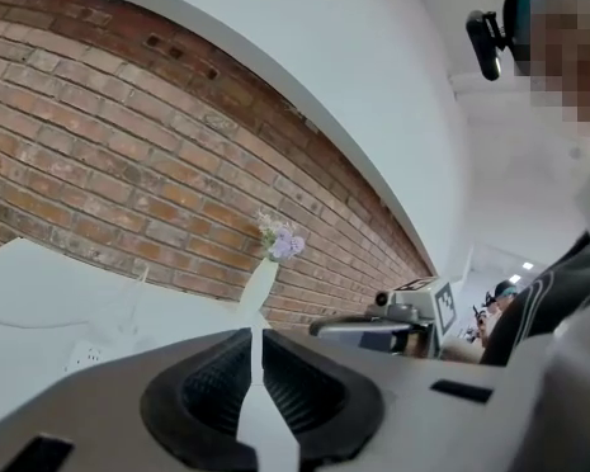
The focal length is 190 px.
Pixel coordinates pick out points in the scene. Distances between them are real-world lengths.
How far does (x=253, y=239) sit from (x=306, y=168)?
1.061ft

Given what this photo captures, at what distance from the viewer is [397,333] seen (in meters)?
0.197

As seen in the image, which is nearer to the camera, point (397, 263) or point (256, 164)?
point (256, 164)

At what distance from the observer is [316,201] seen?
755 mm

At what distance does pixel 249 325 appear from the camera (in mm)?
556

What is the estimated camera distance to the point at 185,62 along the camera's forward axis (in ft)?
1.167

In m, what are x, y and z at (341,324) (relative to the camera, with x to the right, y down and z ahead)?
(0.050, 0.091, 0.190)

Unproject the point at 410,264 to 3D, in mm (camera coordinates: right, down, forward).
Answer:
(1037, 252, 1629)

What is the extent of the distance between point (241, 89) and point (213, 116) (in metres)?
0.126

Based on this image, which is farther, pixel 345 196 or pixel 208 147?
pixel 345 196

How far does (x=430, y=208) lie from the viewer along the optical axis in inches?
47.14

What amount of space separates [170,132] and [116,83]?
0.674 ft

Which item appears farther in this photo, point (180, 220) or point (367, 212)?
point (367, 212)

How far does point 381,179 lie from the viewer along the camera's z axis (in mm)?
761

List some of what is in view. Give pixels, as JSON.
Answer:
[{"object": "strip", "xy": [91, 355]}]

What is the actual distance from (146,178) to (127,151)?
0.282 ft

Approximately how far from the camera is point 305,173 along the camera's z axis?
0.687 meters

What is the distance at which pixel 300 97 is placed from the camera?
48.7 centimetres
